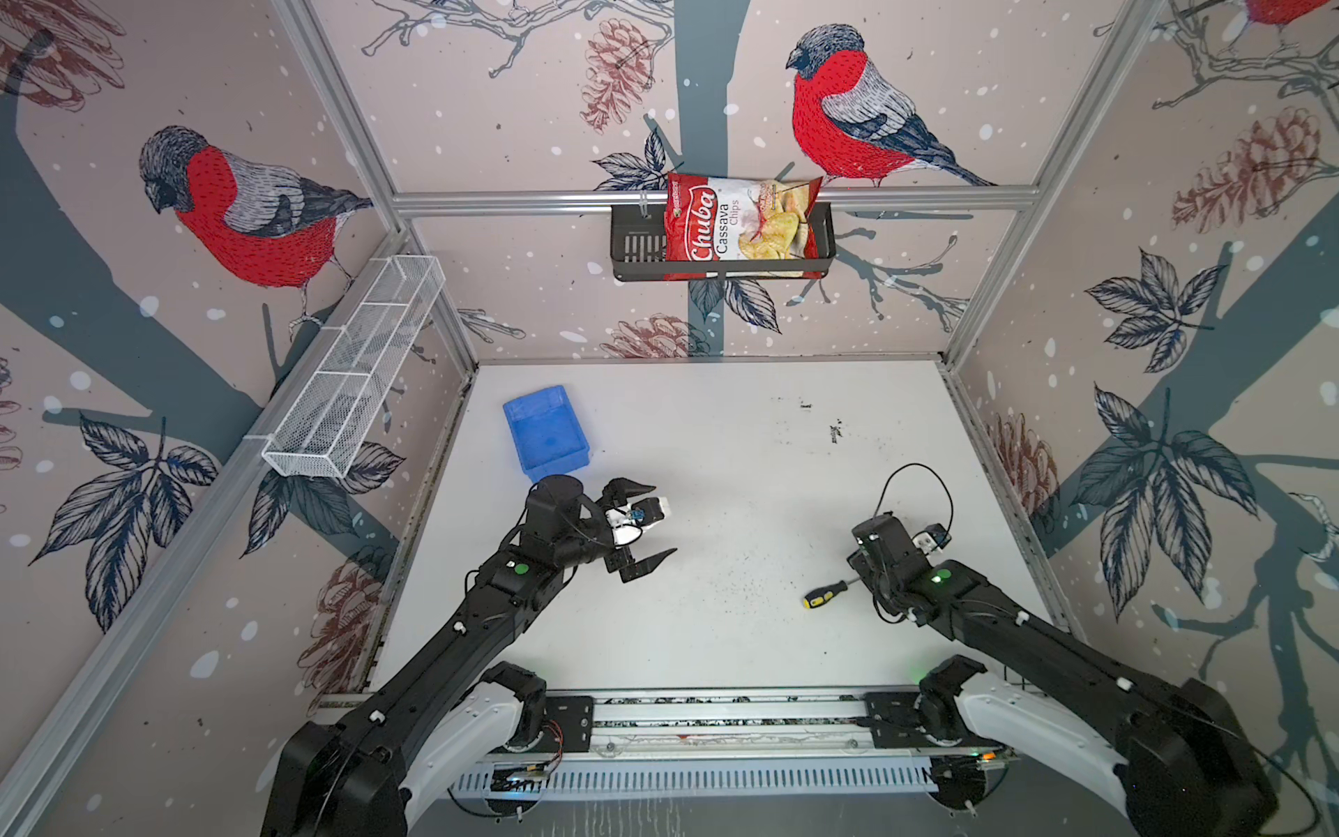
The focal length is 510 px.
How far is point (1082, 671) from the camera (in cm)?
47.2
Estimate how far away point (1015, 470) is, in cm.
105.2
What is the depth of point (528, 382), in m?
1.213
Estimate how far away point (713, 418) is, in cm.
111.3
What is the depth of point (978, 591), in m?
0.583
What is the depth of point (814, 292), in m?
1.148
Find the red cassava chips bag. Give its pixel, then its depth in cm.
(706, 217), 88.9 cm
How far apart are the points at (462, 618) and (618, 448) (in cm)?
57.1
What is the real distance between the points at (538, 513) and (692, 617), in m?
0.389
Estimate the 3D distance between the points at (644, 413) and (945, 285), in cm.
71.9
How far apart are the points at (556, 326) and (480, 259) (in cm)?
22.5
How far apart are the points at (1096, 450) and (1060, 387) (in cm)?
14.0
